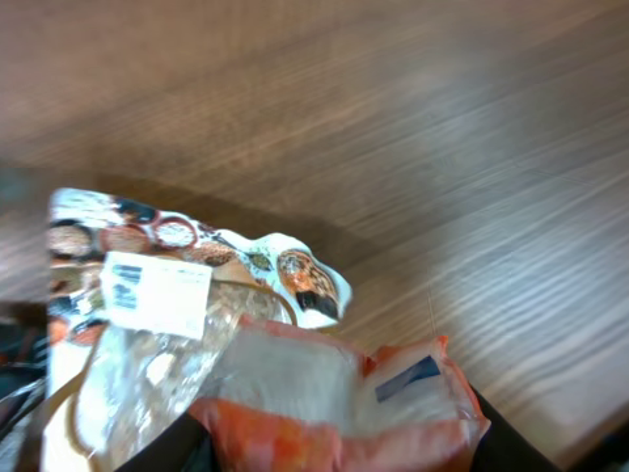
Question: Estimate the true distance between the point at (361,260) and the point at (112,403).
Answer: Just about 16.0 cm.

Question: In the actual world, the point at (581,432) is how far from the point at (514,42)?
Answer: Around 32.8 cm, point to point.

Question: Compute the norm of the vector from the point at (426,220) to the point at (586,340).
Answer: Roughly 18.9 cm in a straight line.

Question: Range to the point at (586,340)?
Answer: About 33.8 cm from the camera.

